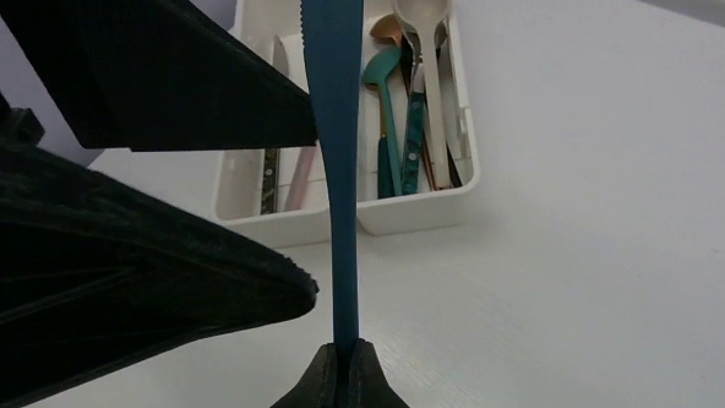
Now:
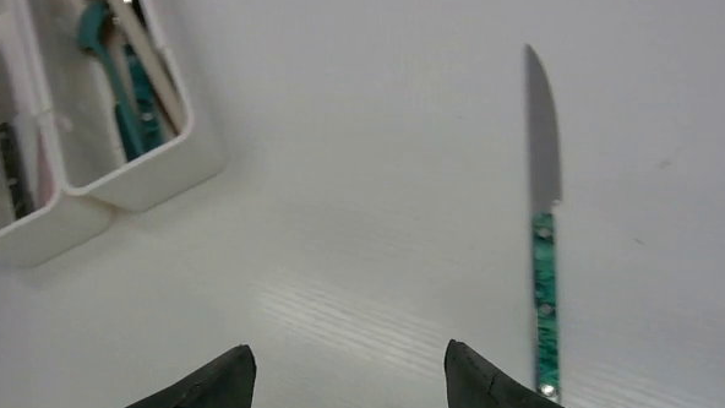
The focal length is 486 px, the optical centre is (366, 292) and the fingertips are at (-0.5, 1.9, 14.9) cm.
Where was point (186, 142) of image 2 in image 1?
[462, 194]
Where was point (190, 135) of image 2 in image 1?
[469, 190]
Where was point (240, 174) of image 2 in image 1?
[478, 233]
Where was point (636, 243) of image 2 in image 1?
out of view
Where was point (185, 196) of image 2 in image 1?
[420, 235]
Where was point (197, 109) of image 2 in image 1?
[479, 169]
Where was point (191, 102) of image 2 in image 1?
[479, 164]
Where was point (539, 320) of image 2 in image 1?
out of view
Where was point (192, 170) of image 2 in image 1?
[443, 217]
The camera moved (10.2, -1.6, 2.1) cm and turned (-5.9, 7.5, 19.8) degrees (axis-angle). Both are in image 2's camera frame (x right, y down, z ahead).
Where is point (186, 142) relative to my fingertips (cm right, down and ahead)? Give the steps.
Same point in image 1: (462, 194)
Lens distortion: small
With the camera's turn undone = (462, 194) rotated by (5.9, -7.5, -19.8) degrees = (352, 127)
Disparity in x = 352 - 186 = 166 px
Pixels from centre = 352 - 366 = -14 px
Depth = (focal length * move right - pixels from centre * move ahead) / disparity = (486 * 10.2 - (-14) * 2.1) / 166 = (4957.2 - (-29.4)) / 166 = 4986.6 / 166 = 30.0 cm
Right of the camera = (x - centre x) * depth / focal length = (186 - 366) * 30.0 / 486 = -11.1 cm
Down from the camera = (y - centre y) * depth / focal length = (142 - 292) * 30.0 / 486 = -9.3 cm
From the fingertips = (right, down, depth) - fingertips = (-11.1, -9.3, 30.0) - (-0.5, 1.9, 14.9) = (-10.6, -11.2, 15.1) cm
Would the fingertips close on that exact spot? no
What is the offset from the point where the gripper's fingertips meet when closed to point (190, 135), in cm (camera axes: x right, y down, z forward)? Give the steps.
Same point in image 1: (469, 190)
Lens distortion: small
With the camera's turn undone = (469, 190) rotated by (5.9, -7.5, -19.8) degrees = (358, 120)
Disparity in x = 358 - 190 = 168 px
Pixels from centre = 358 - 366 = -8 px
Depth = (focal length * move right - pixels from centre * move ahead) / disparity = (486 * 10.2 - (-8) * 2.1) / 168 = (4957.2 - (-16.8)) / 168 = 4974 / 168 = 29.6 cm
Right of the camera ≈ -10.8 cm
Down from the camera ≈ -9.7 cm
From the fingertips = (right, down, depth) - fingertips = (-10.8, -9.7, 29.6) - (-0.5, 1.9, 14.9) = (-10.3, -11.6, 14.7) cm
Would the fingertips close on that exact spot? no
